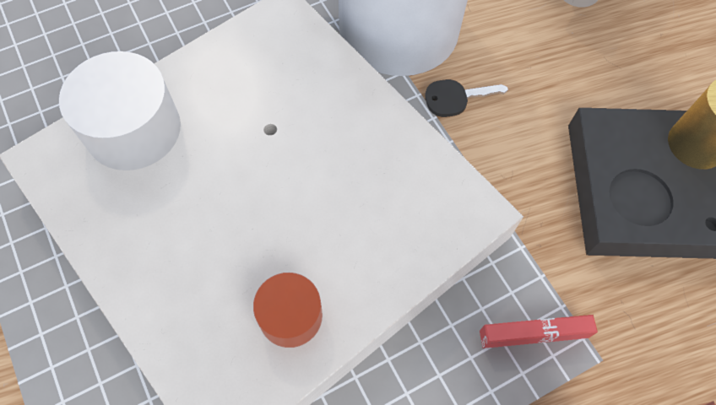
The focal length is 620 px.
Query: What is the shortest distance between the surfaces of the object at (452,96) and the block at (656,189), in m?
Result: 0.045
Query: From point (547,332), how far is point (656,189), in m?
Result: 0.113
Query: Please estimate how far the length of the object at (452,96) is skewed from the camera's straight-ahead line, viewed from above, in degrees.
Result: 78
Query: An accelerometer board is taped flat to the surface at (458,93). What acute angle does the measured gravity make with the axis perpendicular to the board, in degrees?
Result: 0
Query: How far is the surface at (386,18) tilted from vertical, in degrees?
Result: 0
